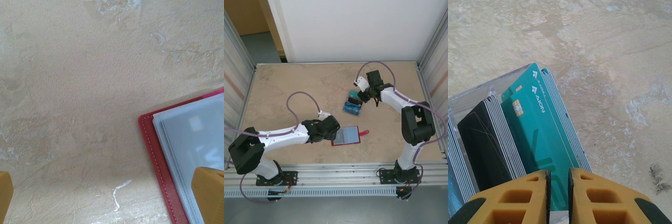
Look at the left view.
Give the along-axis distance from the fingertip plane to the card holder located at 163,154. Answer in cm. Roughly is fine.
Around 5 centimeters forward.
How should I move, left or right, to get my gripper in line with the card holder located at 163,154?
For the card holder located at 163,154, it's right.
